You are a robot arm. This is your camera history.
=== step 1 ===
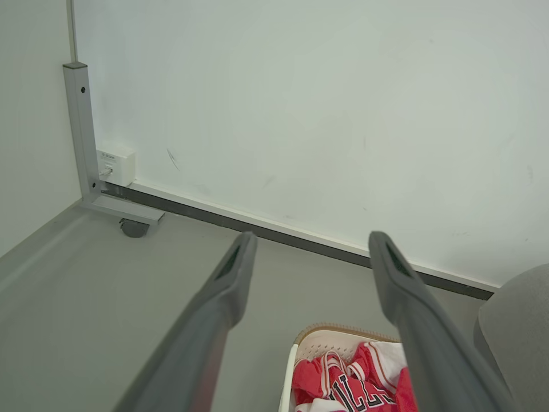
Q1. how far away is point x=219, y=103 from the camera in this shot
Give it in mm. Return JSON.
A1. {"result_mm": 685}

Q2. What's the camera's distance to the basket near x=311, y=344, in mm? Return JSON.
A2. {"result_mm": 476}

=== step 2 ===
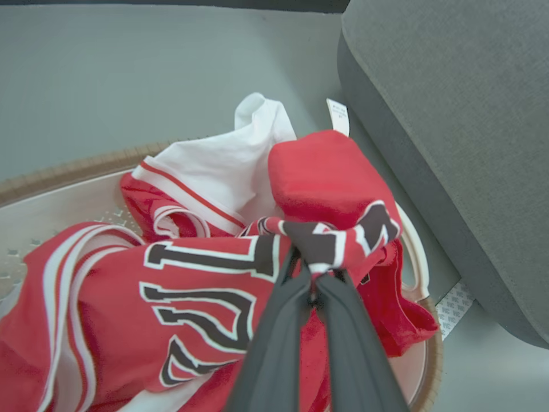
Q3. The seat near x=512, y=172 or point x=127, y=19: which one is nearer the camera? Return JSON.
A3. {"result": "seat near x=512, y=172"}

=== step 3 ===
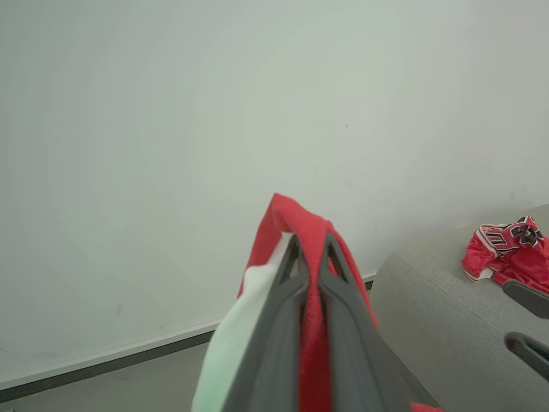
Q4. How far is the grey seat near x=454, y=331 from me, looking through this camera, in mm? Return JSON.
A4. {"result_mm": 467}

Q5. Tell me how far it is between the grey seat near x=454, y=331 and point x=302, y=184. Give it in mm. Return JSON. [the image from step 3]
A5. {"result_mm": 479}

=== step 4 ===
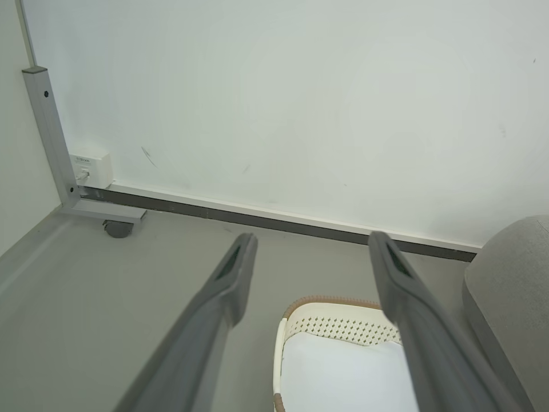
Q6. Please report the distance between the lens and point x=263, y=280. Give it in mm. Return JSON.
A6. {"result_mm": 699}

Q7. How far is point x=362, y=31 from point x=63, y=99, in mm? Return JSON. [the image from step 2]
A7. {"result_mm": 373}

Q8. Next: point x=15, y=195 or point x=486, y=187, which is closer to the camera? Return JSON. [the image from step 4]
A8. {"result": "point x=15, y=195"}

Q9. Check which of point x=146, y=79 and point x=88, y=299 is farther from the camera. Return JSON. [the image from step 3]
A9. {"result": "point x=88, y=299"}

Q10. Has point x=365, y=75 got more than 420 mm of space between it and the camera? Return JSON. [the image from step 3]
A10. {"result": true}

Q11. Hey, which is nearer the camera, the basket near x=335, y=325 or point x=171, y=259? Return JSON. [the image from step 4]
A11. {"result": "basket near x=335, y=325"}

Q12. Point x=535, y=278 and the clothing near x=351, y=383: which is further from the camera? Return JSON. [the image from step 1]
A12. {"result": "point x=535, y=278"}

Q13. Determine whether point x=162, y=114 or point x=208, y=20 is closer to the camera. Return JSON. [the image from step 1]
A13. {"result": "point x=208, y=20"}

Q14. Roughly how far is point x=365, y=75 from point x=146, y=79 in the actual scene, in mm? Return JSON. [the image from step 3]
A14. {"result_mm": 500}

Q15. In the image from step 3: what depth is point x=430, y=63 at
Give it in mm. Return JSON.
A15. {"result_mm": 746}

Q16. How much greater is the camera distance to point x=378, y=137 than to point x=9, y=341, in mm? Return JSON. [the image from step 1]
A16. {"result_mm": 164}

